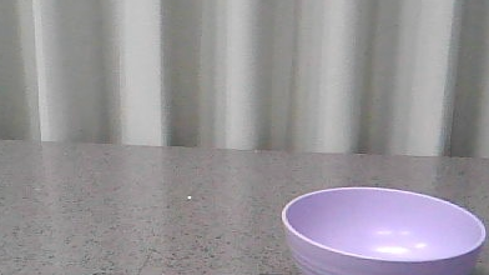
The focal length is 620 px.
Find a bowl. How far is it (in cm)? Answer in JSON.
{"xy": [347, 241], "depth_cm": 47.2}
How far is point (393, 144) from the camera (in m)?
0.844
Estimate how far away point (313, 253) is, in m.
0.383
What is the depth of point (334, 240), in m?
0.470
